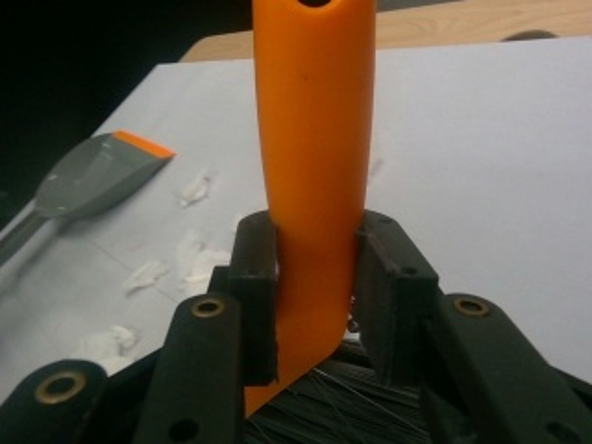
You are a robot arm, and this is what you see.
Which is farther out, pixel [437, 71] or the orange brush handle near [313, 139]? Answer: Probably pixel [437, 71].
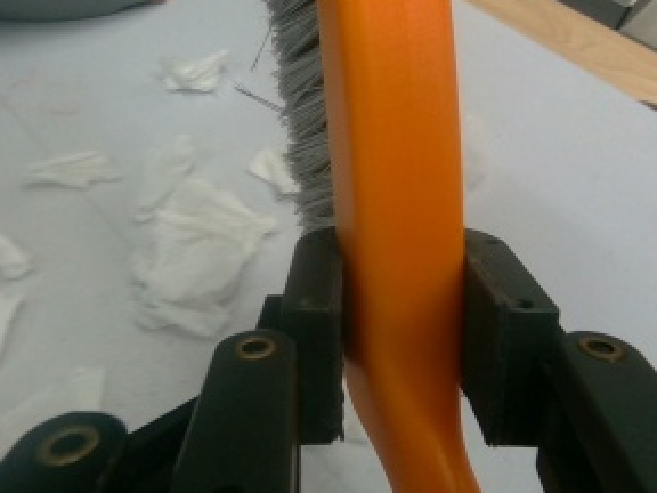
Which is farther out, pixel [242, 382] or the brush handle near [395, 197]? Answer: Probably the brush handle near [395, 197].
